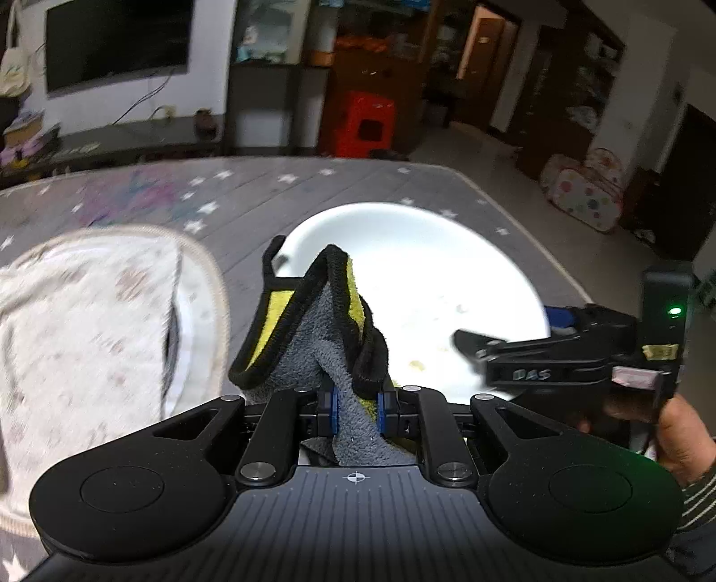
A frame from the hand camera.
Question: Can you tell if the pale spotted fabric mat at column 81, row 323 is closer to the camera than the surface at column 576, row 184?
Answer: yes

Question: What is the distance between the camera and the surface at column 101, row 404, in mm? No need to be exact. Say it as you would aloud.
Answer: one hundred sixty-six millimetres

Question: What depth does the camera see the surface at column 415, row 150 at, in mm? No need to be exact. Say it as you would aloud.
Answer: two thousand seven hundred fifty-eight millimetres

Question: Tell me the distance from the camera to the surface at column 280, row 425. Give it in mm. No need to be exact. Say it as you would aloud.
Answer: seventy-eight millimetres

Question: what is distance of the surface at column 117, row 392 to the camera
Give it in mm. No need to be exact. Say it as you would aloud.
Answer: one hundred seventy-six millimetres

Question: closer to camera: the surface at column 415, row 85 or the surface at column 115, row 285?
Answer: the surface at column 115, row 285

